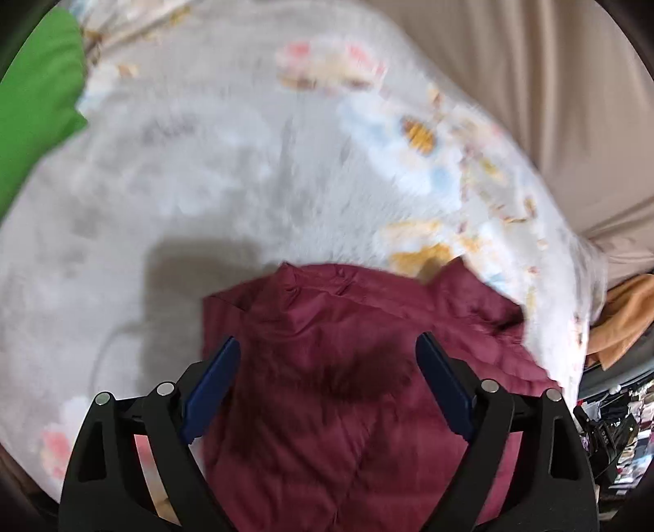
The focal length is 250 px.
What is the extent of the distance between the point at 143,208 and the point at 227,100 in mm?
156

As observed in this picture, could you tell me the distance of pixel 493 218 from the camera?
313 millimetres

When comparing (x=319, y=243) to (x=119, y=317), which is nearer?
(x=119, y=317)

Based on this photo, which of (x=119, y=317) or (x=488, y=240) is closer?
(x=119, y=317)

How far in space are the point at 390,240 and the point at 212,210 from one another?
16.1cm

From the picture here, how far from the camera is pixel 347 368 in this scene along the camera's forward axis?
0.499 ft

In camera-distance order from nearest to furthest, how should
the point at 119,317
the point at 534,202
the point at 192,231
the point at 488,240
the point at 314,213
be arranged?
the point at 119,317 → the point at 192,231 → the point at 314,213 → the point at 488,240 → the point at 534,202

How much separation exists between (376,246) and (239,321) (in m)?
0.135

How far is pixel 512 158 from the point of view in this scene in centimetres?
37.1

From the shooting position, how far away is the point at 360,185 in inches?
9.45

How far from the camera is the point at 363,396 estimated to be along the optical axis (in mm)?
146

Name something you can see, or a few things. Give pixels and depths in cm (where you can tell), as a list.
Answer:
- orange cloth (626, 315)
- beige sheet (552, 102)
- grey floral blanket (204, 164): 18.9 cm
- green cloth (33, 102)
- maroon quilted puffer jacket (348, 368): 15.2 cm

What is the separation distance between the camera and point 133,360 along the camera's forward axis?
12.6 cm

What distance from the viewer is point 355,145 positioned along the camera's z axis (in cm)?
25.5

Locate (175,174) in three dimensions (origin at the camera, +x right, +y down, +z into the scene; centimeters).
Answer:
(-13.0, -8.1, 17.7)

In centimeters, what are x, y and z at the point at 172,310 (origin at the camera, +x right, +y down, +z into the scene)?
(-10.7, 2.9, 14.9)

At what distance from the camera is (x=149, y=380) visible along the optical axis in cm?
12.7

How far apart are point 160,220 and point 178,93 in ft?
0.565
